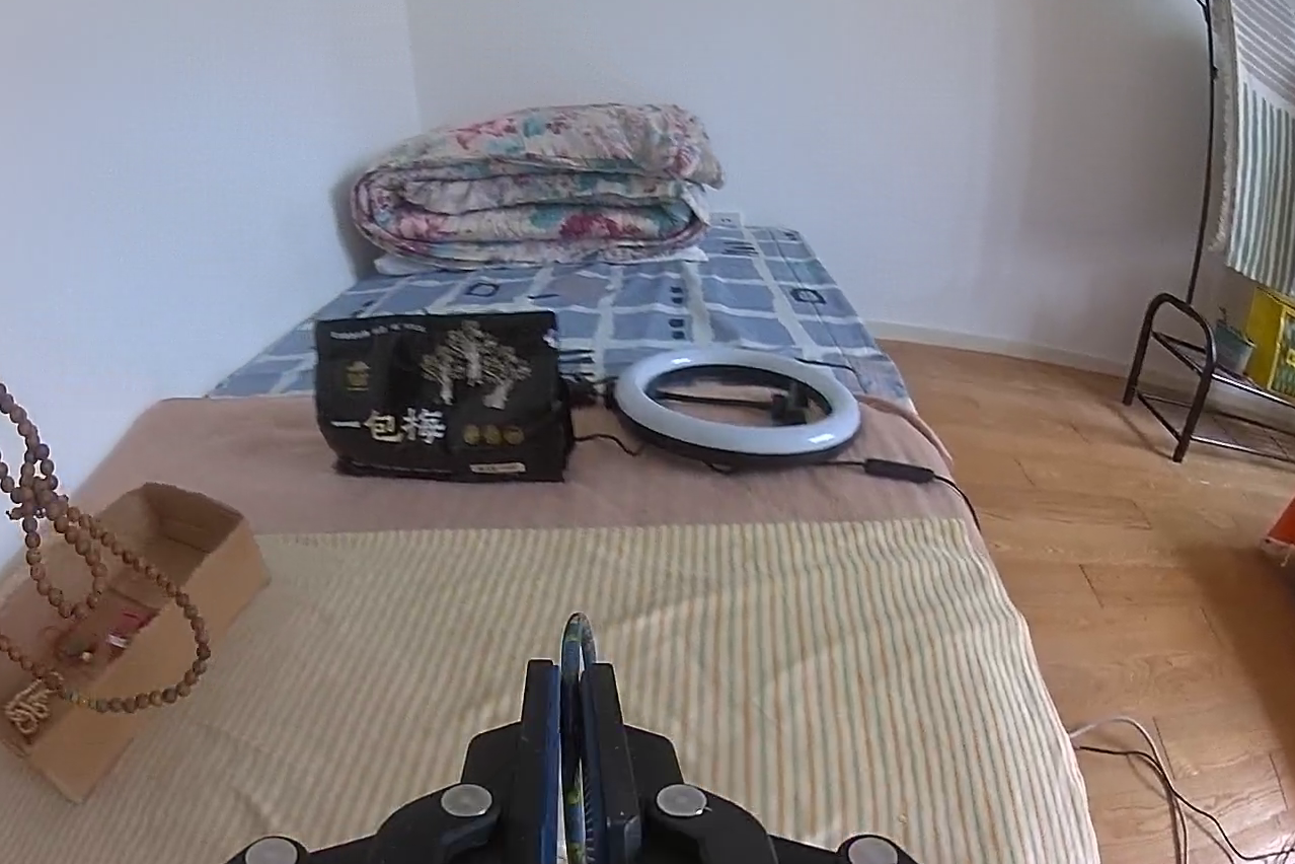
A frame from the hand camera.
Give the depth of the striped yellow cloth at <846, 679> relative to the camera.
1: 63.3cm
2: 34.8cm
2: 34.8cm
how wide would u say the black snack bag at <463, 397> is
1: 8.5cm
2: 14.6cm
2: 14.6cm
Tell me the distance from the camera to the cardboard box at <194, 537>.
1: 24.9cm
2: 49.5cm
2: 49.5cm
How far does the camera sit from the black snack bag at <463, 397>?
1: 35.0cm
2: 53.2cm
2: 53.2cm
